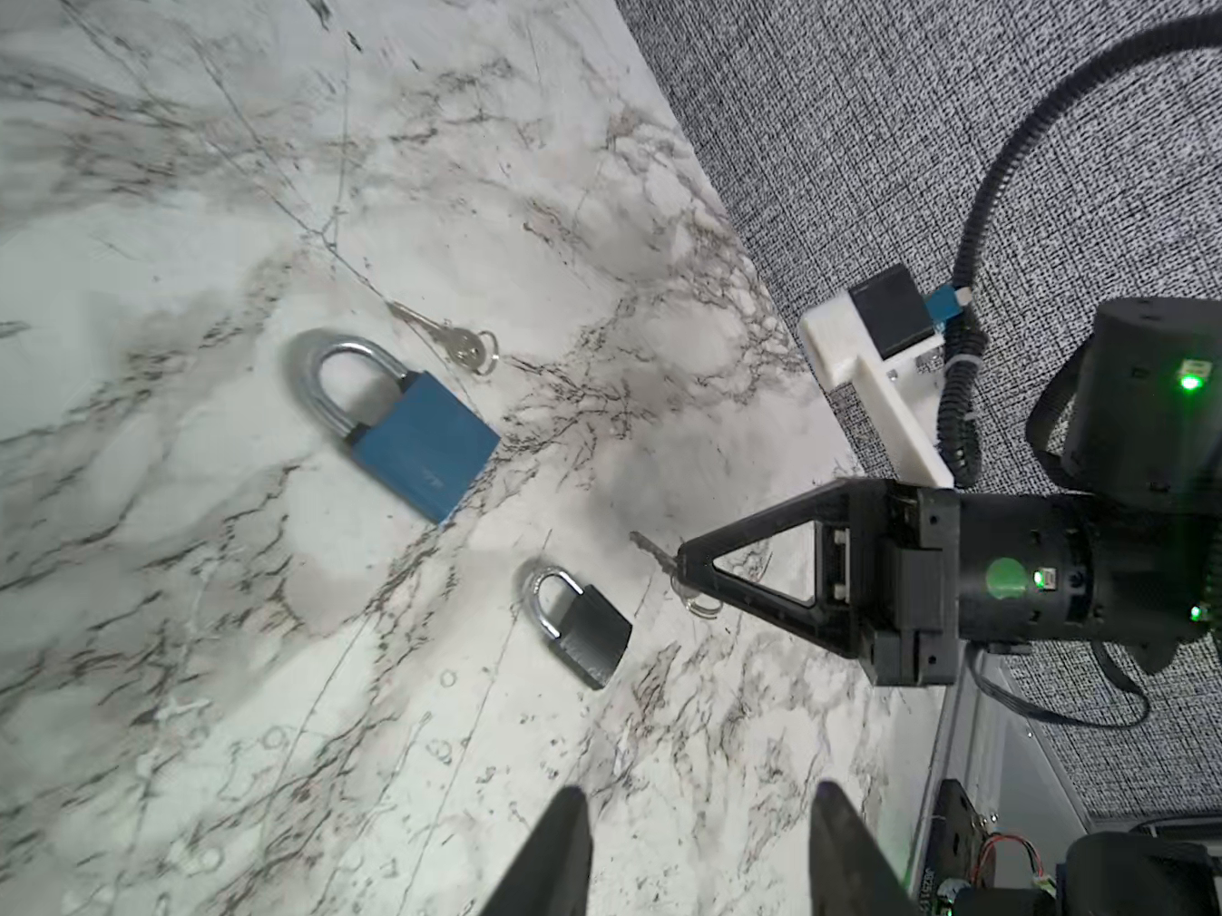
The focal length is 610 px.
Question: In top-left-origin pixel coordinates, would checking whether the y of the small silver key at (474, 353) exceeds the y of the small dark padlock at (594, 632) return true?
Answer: No.

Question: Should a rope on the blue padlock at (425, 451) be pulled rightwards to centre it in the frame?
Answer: Yes.

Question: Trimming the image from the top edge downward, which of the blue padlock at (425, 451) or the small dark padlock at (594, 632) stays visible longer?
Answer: The small dark padlock.

